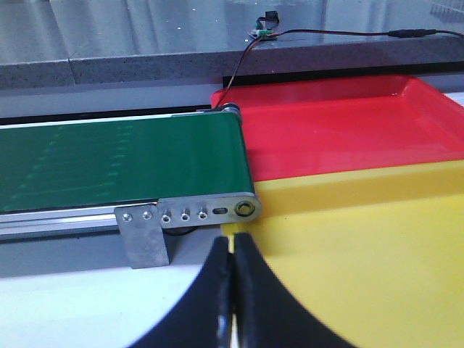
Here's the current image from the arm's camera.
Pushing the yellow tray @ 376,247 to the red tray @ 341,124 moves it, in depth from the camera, farther
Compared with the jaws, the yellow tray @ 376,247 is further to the right in the image.
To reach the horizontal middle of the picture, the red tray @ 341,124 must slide left.
